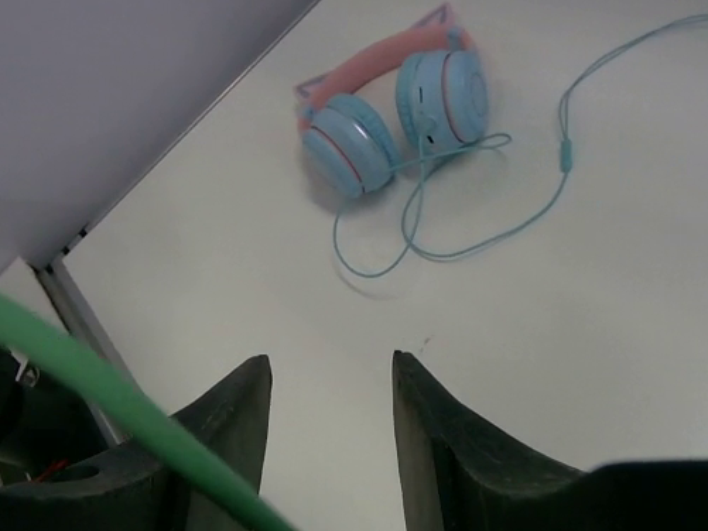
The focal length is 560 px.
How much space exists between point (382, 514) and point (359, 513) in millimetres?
15

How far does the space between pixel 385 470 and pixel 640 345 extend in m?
0.173

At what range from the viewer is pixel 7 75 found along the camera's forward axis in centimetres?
59.2

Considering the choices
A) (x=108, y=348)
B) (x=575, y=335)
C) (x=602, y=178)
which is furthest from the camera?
(x=108, y=348)

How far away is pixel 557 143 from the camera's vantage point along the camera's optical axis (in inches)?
16.96

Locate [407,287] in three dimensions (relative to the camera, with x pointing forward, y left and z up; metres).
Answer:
(0.419, -0.040, -0.017)

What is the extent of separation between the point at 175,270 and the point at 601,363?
392mm

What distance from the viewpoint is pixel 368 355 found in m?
0.402

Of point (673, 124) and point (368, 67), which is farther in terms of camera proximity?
point (368, 67)

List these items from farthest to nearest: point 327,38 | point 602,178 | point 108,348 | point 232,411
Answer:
point 327,38 > point 108,348 > point 602,178 > point 232,411

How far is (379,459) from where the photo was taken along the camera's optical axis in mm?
356

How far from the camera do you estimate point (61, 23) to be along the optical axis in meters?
0.603

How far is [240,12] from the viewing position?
0.715 meters

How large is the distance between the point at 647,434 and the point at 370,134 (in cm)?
27.4

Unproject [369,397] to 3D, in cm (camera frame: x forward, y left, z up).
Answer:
(38.3, -1.1, -9.2)

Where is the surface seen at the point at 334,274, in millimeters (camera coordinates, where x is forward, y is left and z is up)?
(456, 16, -8)

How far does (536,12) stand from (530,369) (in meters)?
0.348

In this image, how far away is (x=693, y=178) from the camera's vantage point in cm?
36.9

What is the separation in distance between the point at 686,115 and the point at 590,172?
7.6cm

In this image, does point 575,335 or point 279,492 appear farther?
point 279,492

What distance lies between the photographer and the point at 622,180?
1.282 feet

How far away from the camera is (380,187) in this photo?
1.592ft

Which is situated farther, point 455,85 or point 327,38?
point 327,38
